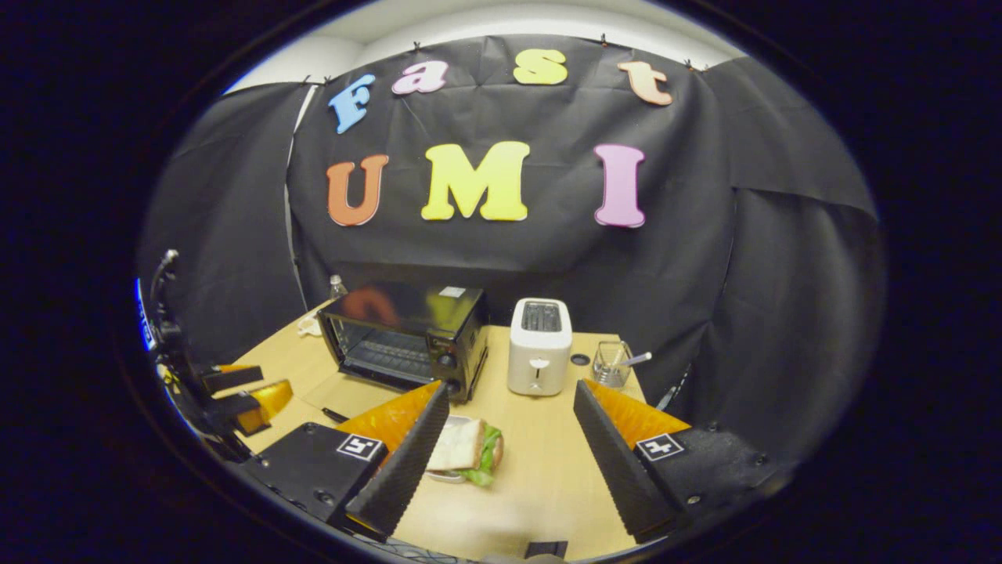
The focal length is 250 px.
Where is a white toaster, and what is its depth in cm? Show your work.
Position in the image: (541, 319)
Edge pixels: (510, 344), (569, 349)
Size in pixels = sqrt((569 - 510)^2 + (349 - 344)^2) = 59 px
Real size: about 10.6 cm
Depth = focal length * real size / size in pixels = 250 * 10.6 / 59 = 44.9 cm
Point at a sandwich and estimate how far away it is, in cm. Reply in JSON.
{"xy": [467, 453], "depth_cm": 25.0}
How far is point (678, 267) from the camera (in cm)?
66.9
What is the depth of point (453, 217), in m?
0.76
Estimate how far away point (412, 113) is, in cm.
63.9
